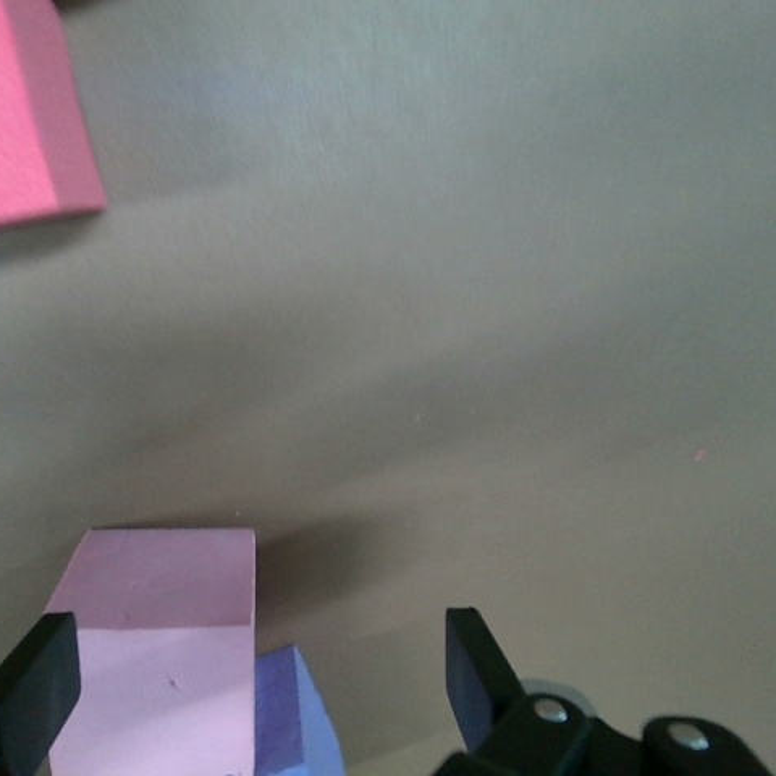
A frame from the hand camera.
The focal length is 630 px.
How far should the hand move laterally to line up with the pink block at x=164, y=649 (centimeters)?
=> About 3.0 centimeters left.
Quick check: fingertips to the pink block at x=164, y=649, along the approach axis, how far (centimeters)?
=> That'd be 1.5 centimeters.
